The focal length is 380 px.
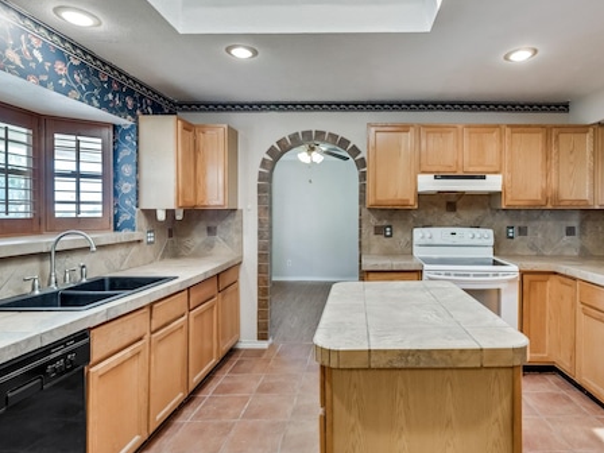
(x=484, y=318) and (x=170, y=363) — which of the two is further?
(x=170, y=363)

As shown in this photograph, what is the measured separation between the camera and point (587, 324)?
97.1 inches

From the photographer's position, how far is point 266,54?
2524mm

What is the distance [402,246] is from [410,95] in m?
1.38

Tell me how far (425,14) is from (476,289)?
200 centimetres

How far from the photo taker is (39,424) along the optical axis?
5.02ft

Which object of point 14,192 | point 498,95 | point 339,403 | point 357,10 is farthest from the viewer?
point 498,95

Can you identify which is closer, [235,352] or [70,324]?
[70,324]

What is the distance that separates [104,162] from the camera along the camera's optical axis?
10.3ft

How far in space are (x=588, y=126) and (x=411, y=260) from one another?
191 cm

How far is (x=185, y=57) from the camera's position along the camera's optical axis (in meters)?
2.64

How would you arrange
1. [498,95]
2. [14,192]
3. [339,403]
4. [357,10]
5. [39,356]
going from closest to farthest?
1. [339,403]
2. [39,356]
3. [357,10]
4. [14,192]
5. [498,95]

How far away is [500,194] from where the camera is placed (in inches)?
126

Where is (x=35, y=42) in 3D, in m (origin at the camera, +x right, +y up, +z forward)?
(-1.39, 0.98, 2.20)

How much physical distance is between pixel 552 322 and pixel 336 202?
4586 mm

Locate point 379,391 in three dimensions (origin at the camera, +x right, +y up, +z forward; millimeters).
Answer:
(248, -515, 1172)

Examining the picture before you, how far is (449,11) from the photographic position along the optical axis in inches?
73.3

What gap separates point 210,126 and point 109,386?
2.21 metres

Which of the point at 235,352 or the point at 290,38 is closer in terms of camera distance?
the point at 290,38

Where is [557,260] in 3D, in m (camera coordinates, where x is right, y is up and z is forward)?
(2.16, -0.29, 2.98)

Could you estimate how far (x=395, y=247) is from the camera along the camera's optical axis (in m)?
3.58

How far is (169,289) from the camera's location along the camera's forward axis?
2400 mm

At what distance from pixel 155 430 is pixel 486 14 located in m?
2.97
